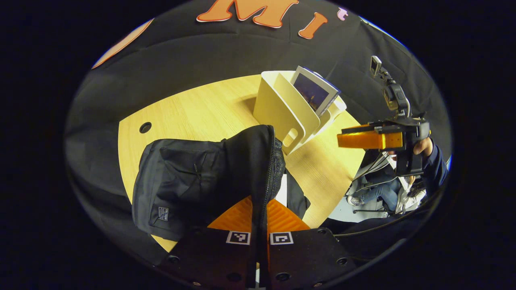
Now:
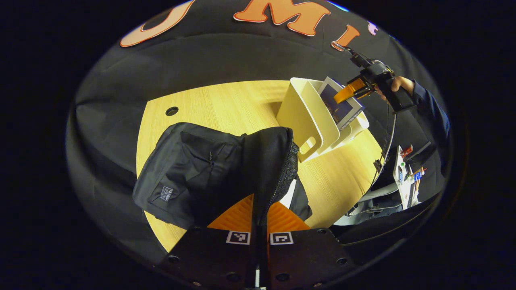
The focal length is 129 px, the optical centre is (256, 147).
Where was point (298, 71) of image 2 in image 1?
[268, 64]
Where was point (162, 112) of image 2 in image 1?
[136, 131]
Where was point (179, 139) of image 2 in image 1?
[160, 156]
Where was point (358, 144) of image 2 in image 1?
[339, 126]
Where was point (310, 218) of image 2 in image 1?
[309, 208]
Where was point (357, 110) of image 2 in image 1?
[334, 95]
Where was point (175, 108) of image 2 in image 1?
[148, 124]
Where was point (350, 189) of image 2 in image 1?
[341, 173]
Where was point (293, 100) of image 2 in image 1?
[267, 94]
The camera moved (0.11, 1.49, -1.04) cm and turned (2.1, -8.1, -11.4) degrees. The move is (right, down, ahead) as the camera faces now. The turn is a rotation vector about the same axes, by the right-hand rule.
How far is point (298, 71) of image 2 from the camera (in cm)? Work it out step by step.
Same point in image 1: (268, 64)
Lens distortion: too large to triangulate
Depth by eye ≈ 59.8 cm
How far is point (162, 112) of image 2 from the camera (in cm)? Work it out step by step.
Same point in image 1: (136, 131)
Lens distortion: too large to triangulate
Depth by eye ≈ 43.0 cm
